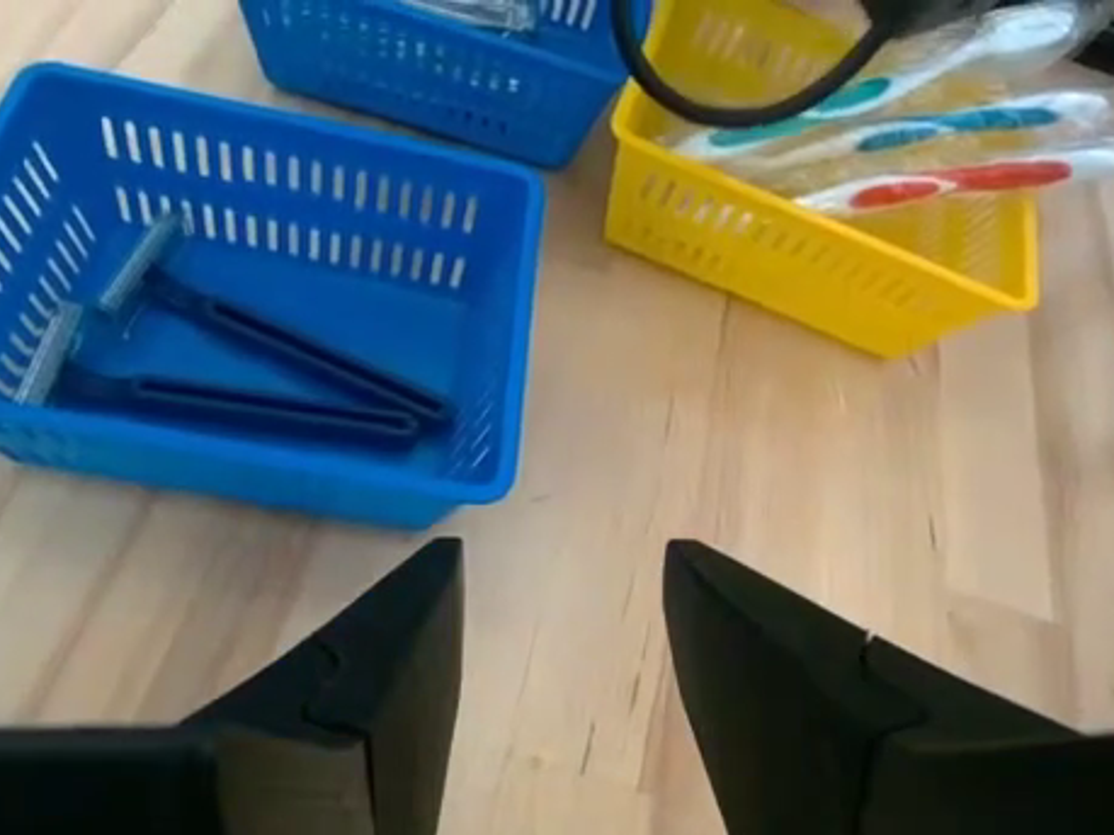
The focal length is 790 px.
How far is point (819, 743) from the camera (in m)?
0.07
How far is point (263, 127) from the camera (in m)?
0.23
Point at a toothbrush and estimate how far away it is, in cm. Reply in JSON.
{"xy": [1054, 108], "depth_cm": 28.1}
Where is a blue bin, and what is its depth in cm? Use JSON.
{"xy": [503, 93], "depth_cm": 29.0}
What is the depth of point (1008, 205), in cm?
28.5
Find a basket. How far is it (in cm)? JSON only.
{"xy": [362, 234], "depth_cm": 25.9}
